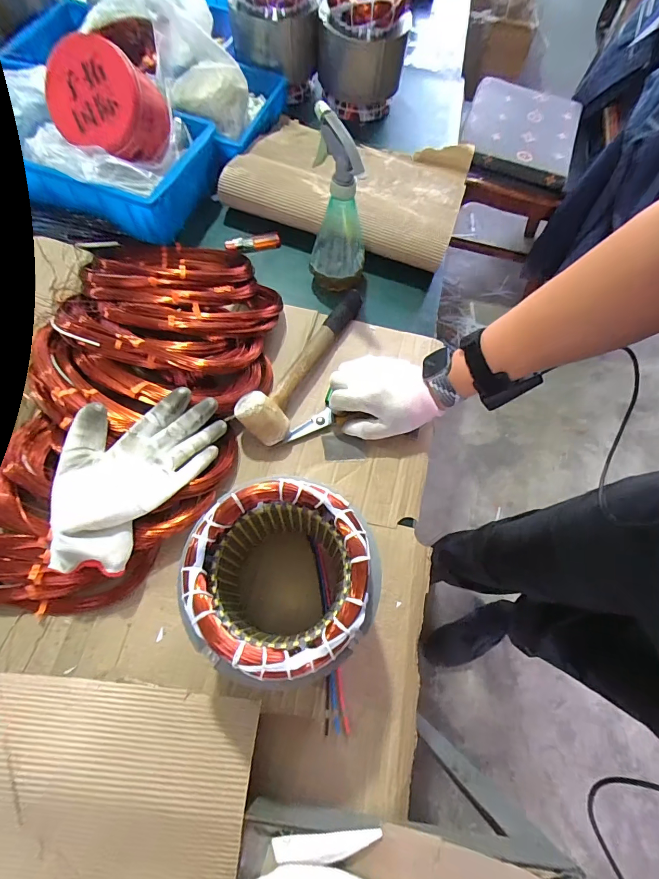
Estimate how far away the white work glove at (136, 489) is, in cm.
40.4
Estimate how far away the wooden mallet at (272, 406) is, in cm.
51.1
